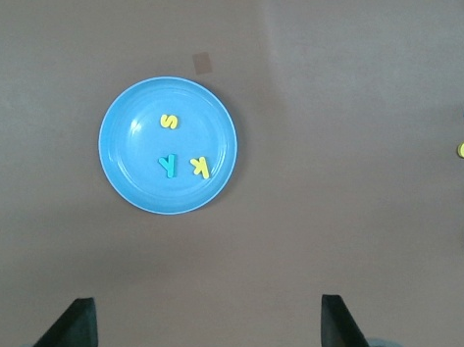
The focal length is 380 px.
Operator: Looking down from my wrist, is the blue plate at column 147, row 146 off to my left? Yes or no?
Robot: Yes
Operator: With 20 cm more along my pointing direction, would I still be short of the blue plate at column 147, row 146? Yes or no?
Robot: Yes
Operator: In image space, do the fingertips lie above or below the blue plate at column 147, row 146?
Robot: Below
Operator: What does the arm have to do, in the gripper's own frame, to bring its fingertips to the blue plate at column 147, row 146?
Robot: Left: 11.9 cm, up: 4.7 cm, forward: 40.5 cm
